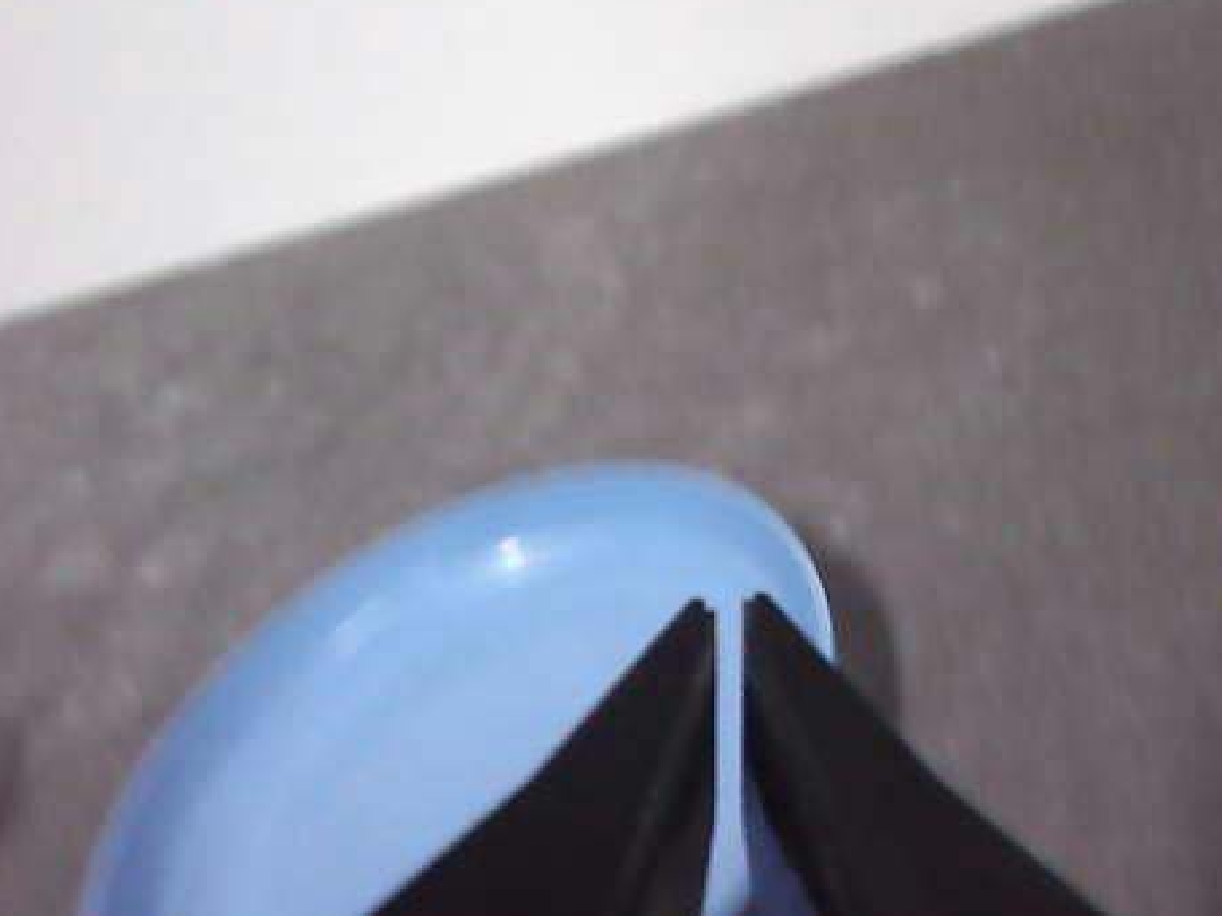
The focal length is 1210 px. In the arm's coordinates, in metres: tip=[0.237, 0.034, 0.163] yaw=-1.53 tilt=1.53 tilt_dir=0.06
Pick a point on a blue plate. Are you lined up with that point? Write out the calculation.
Blue plate: pixel (406, 694)
Spot straight below the gripper: below the image
Offset right in the image: about -0.146 m
Offset up in the image: about 0.184 m
Image right, in the arm's axes = (cos(yaw), sin(yaw)) = (cos(-1.53), sin(-1.53)) = (0.041, -0.999)
Image up, in the arm's axes = (-sin(yaw), cos(yaw)) = (0.999, 0.041)
Move = offset right * image right + offset up * image up = -0.146 * (0.041, -0.999) + 0.184 * (0.999, 0.041) = (0.178, 0.153) m
New position = tip + move = (0.237, 0.034) + (0.178, 0.153) = (0.415, 0.187) m
Length of the move = sqrt(0.178^2 + 0.153^2) = 0.235 m
Lined up (within 0.02 m)? 0.235 >= 0.02, so no
